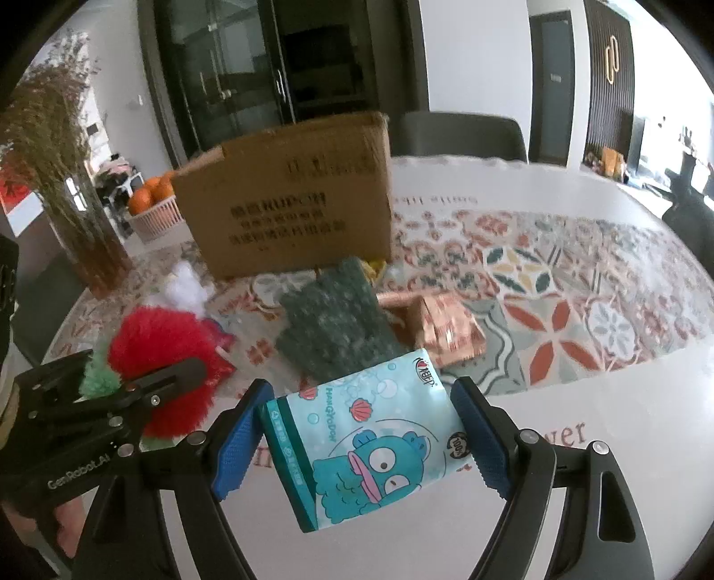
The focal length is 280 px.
Query: Please give distance of the dark green fuzzy glove seen at (334,330) from the light blue tissue pack seen at (371,446).
Result: They're about 13.3 cm apart.
Query: Work out how far the dark green fuzzy glove seen at (334,330) is from the camera's viewpoint.
Result: About 21.3 cm.
Query: Camera-wise, the copper foil packet seen at (446,330) or the light blue tissue pack seen at (371,446), which is closer?
Result: It looks like the light blue tissue pack is nearer.
